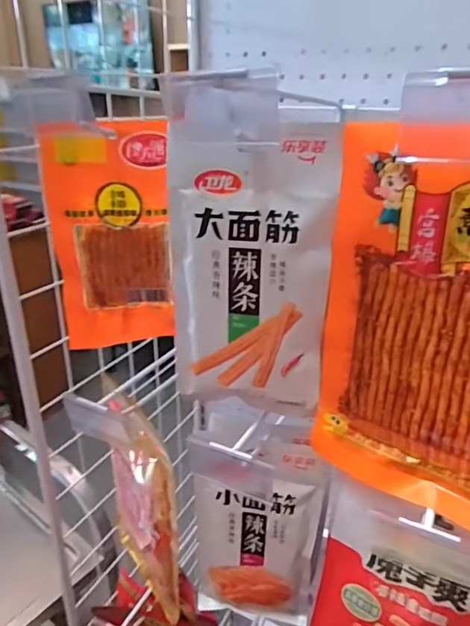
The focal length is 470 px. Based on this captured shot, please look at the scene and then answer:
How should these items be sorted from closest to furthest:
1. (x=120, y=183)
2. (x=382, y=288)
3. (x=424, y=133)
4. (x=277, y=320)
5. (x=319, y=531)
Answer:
(x=424, y=133), (x=382, y=288), (x=277, y=320), (x=120, y=183), (x=319, y=531)

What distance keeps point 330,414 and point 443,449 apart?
9.1 centimetres

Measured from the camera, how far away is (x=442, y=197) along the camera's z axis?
287mm

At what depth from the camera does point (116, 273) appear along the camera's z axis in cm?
44.9

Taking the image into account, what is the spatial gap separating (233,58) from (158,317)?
345 mm

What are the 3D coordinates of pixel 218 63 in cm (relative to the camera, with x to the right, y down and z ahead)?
(-2.1, -31.4, 59.0)

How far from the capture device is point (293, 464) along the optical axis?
43.7 cm

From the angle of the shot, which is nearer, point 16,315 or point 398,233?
point 398,233

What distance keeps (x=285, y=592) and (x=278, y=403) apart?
227mm

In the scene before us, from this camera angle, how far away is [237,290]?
36.6 cm

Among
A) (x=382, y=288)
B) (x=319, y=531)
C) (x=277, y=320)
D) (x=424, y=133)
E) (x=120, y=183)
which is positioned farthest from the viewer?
(x=319, y=531)

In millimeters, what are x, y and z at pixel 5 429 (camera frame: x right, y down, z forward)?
(-503, 256, 1029)

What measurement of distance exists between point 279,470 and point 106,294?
237 millimetres

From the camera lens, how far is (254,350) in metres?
0.38

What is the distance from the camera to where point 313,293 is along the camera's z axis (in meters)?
0.36

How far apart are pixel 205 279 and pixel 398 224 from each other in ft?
0.48

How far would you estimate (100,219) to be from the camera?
42.9cm

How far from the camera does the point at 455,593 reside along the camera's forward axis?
377mm

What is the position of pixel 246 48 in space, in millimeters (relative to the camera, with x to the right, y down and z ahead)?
(14, -322, 571)

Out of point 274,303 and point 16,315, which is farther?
point 16,315

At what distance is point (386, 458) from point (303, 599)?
245 mm

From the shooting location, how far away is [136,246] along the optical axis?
0.44 m

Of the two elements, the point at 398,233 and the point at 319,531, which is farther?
the point at 319,531
